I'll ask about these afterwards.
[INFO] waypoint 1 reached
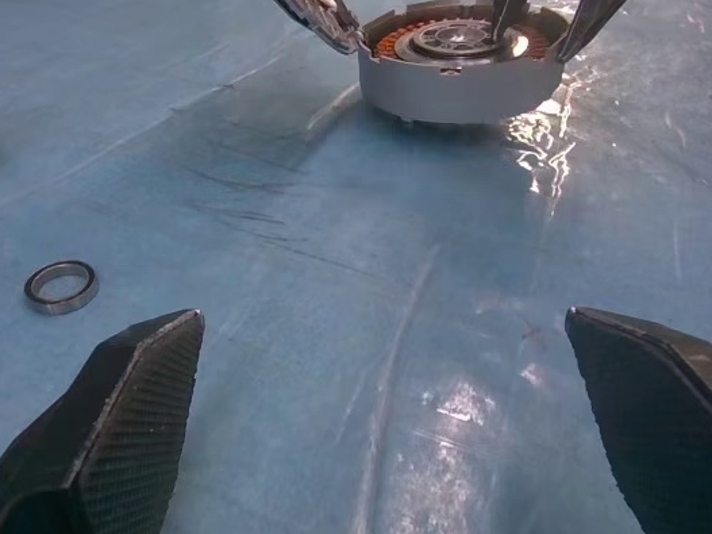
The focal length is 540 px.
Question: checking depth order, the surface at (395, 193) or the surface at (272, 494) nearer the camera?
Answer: surface at (272, 494)

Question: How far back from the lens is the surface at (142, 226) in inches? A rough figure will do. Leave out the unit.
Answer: 7

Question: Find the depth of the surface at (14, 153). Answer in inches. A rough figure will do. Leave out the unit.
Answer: 8

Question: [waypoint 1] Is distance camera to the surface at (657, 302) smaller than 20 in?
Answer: Yes.

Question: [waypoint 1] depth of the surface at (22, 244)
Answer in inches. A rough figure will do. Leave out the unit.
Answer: 7

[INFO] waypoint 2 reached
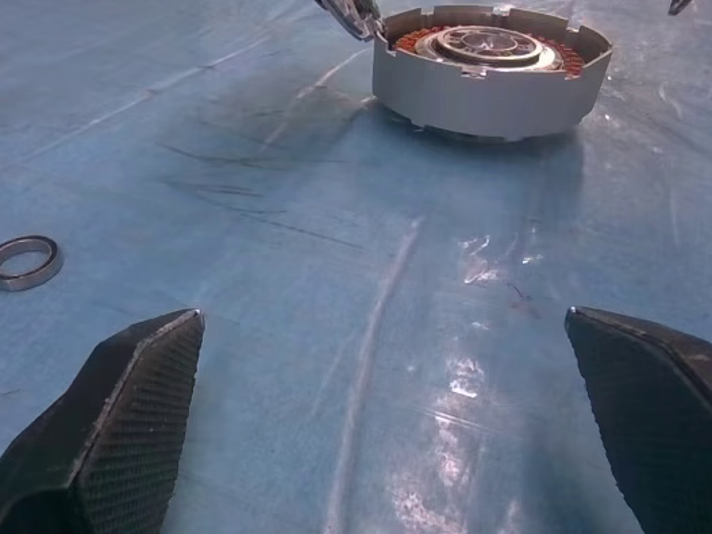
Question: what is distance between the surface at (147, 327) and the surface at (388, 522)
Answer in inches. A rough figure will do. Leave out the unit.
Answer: 2

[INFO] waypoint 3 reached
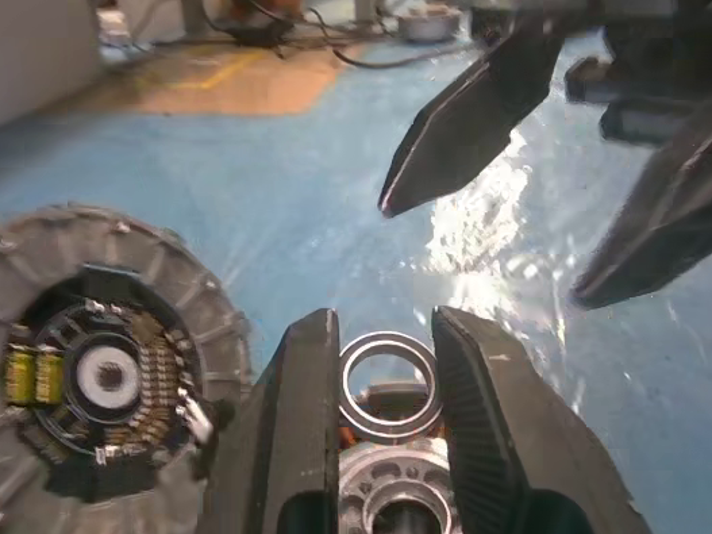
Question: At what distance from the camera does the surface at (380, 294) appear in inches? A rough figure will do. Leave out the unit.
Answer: 11

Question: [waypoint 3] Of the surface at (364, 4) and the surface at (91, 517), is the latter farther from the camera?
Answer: No.

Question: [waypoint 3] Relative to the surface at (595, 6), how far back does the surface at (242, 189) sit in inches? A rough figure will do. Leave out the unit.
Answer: 10

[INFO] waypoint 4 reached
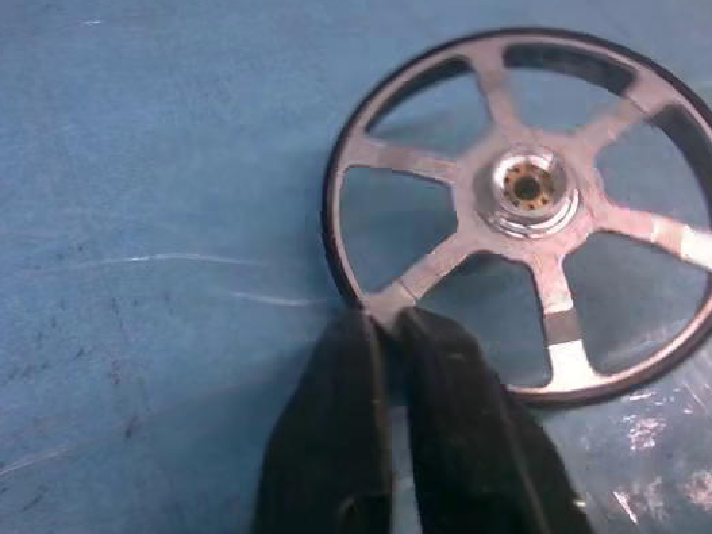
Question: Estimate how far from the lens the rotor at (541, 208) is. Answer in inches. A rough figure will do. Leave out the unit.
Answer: 4

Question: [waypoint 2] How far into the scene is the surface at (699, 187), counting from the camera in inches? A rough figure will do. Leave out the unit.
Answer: 8

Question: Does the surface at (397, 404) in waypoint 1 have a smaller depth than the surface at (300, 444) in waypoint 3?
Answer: No.

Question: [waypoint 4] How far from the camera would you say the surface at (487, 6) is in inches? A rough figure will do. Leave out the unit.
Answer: 7

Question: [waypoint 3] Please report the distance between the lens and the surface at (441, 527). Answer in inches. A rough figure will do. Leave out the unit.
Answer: 5

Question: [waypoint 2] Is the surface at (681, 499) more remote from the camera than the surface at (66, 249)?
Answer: No.

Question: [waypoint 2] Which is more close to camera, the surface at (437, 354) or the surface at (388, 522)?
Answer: surface at (388, 522)

